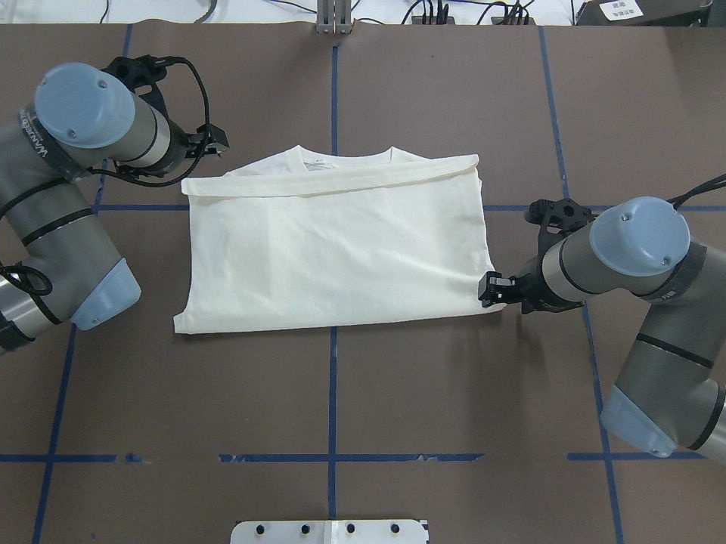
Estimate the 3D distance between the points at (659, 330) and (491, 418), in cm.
30.7
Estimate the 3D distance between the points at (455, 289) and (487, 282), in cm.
10.8
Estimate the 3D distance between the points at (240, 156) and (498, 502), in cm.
68.9
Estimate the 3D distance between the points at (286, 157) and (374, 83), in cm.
22.7
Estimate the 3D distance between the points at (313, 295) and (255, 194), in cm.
20.4
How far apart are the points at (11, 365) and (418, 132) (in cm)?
76.2
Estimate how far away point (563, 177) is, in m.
0.928
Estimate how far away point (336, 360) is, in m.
0.803
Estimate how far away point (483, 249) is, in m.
0.859
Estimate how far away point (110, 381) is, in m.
0.792
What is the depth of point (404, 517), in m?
0.724
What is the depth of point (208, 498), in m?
0.737
